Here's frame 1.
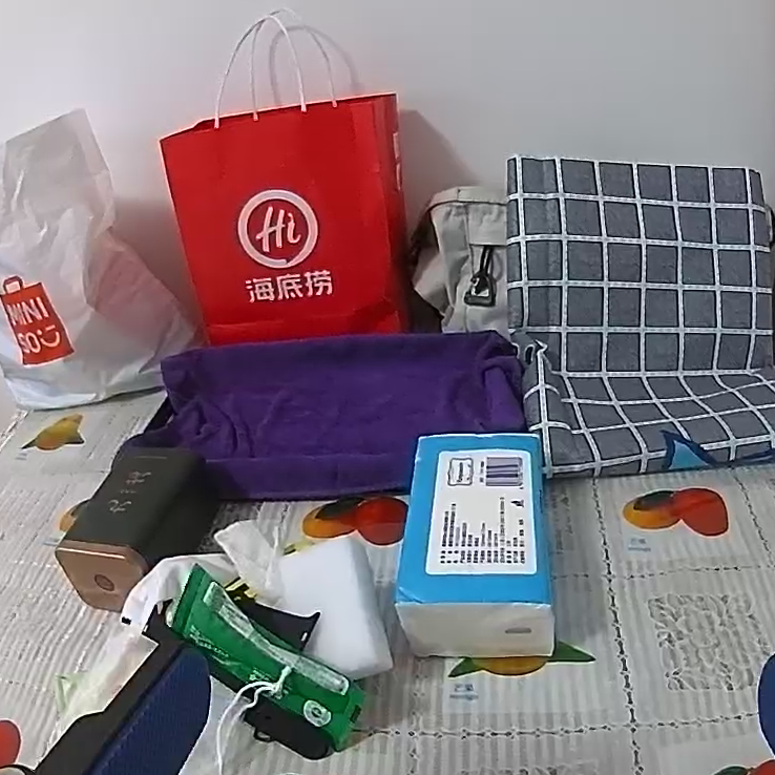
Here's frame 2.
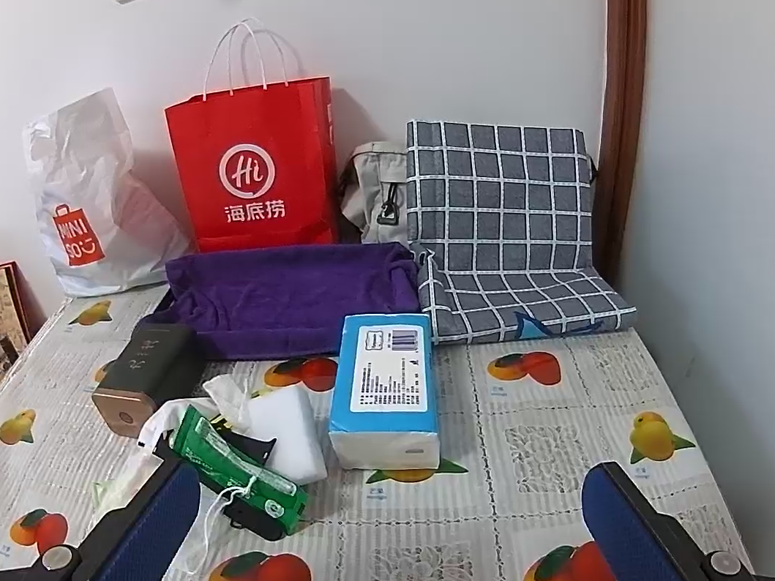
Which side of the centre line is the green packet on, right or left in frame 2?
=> Left.
